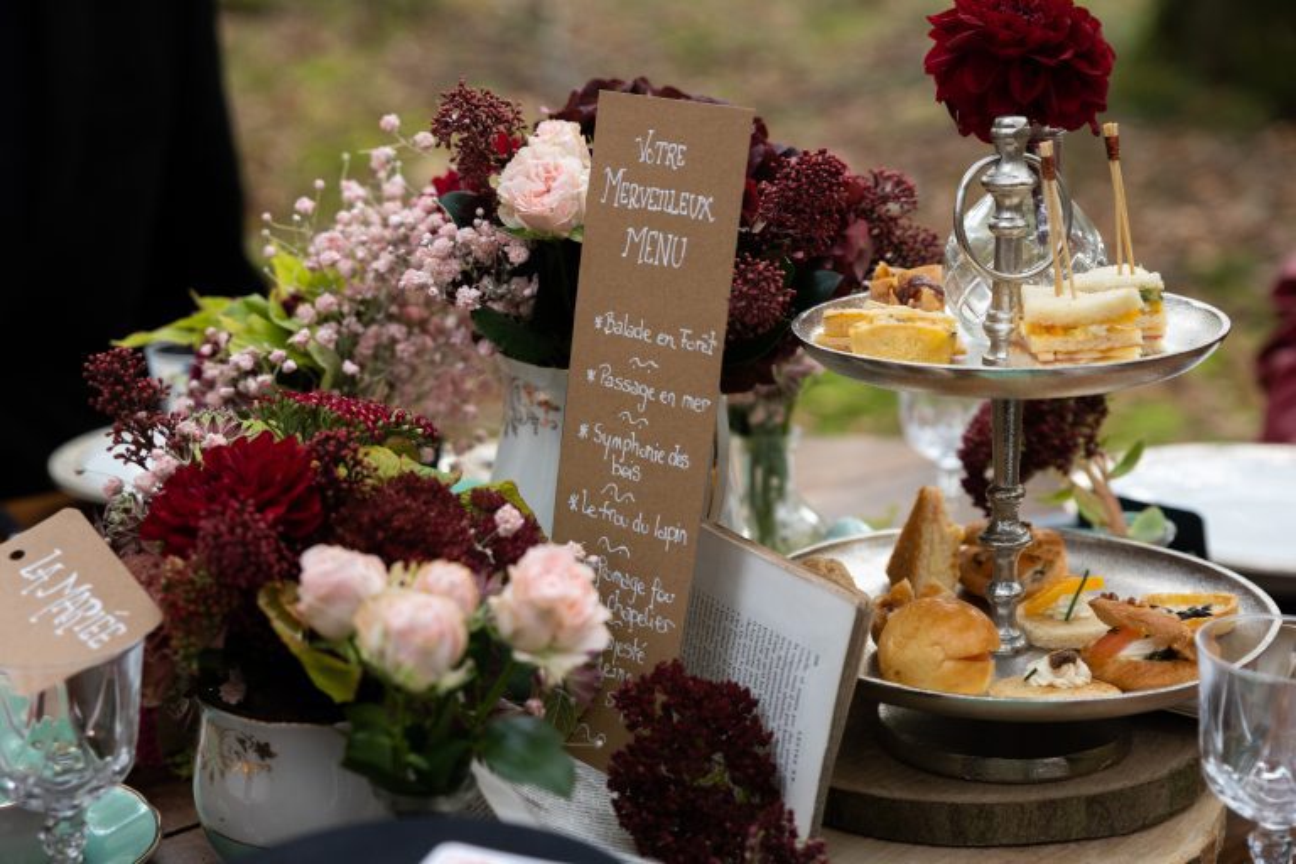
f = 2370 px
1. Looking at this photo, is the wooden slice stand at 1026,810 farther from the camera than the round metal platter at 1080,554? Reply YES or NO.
NO.
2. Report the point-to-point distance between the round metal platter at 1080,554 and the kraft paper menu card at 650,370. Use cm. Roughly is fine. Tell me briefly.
Around 30 cm, point to point.
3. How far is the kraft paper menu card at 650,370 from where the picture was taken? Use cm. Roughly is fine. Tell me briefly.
About 110 cm from the camera.
